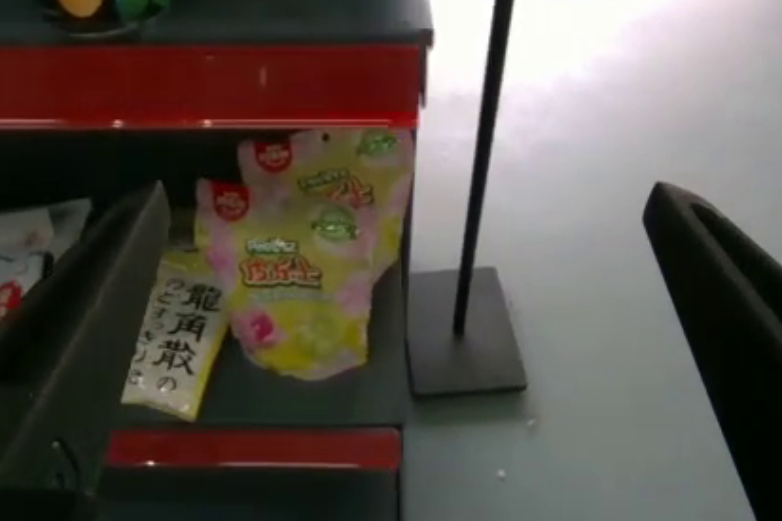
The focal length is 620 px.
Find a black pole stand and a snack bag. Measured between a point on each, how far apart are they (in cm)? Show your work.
Black pole stand: pixel (464, 359), depth ≈ 120.7 cm
Snack bag: pixel (288, 247), depth ≈ 56.1 cm
Gap in the image plane ≈ 35.9 cm
Depth gap = 120.7 - 56.1 = 64.6 cm
Total distance = √(gap in the image plane² + depth gap²) = √(35.9² + 64.6²) = 73.9 cm
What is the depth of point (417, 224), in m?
1.49
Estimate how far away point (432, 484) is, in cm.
110.2
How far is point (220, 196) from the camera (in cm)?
57.1
